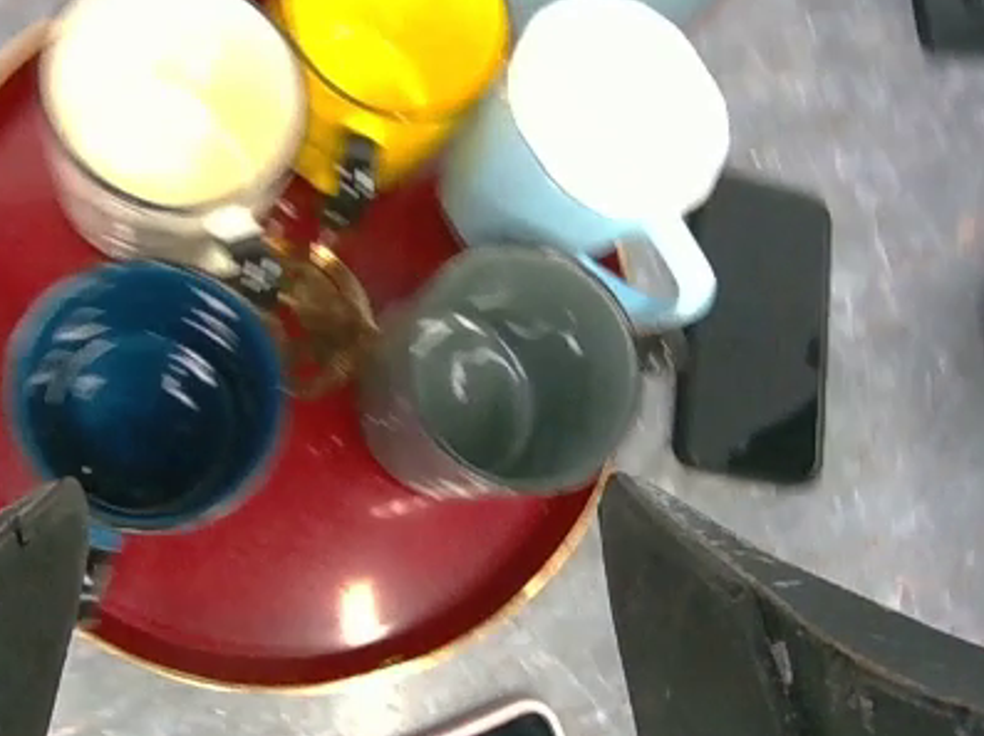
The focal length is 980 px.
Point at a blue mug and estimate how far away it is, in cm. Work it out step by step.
Pixel: (591, 154)
Edge pixels: (567, 251), (678, 29)
Size in pixels = √((678 - 567)² + (251 - 29)²) = 248 px
Actual size ≈ 8.9 cm
Depth = focal length · actual size / size in pixels = 980 · 8.9 / 248 = 35.2 cm
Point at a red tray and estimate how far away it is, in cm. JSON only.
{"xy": [335, 576], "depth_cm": 39.9}
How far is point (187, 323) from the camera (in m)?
0.355
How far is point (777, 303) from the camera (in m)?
0.471
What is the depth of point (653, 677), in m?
0.123
